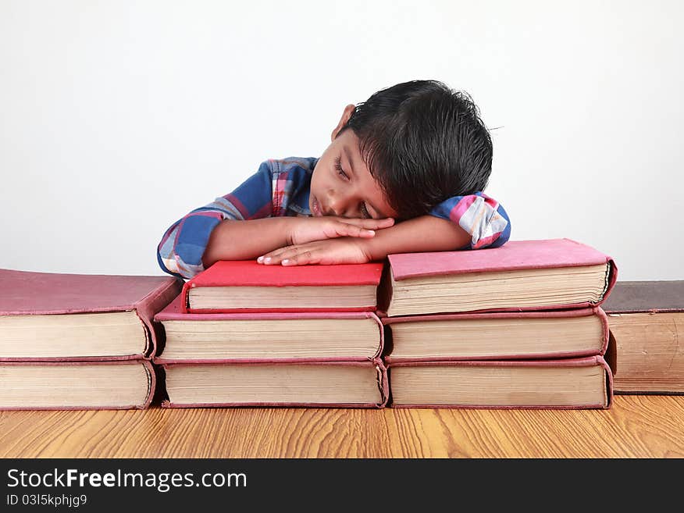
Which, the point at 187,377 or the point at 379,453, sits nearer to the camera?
the point at 379,453

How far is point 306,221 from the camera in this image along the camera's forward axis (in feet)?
4.17

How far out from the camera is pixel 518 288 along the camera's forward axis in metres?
0.96

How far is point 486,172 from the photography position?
1377mm

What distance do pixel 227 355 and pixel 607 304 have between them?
0.58 metres

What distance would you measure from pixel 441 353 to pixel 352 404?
142mm

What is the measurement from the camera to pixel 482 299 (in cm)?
97

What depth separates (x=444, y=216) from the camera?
1260 millimetres

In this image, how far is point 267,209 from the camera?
151 cm

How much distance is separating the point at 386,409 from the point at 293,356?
0.49 ft

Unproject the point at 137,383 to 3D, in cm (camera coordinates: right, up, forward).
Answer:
(-28, -18, 99)

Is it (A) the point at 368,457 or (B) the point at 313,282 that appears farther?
(B) the point at 313,282

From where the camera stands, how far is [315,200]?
53.7 inches

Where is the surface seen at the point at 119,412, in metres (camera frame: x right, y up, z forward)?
(-0.31, -0.22, 0.98)

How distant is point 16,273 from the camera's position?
1.28 m

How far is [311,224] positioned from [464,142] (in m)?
0.32

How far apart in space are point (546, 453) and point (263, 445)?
337 mm

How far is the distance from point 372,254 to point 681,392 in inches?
20.3

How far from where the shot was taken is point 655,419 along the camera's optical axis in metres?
0.94

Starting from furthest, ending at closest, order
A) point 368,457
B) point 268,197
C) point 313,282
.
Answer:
point 268,197, point 313,282, point 368,457

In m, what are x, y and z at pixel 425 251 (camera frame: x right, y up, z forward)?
(0.14, 0.01, 1.23)

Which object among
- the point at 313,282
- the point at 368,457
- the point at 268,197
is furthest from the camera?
the point at 268,197

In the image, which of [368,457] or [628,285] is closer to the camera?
[368,457]
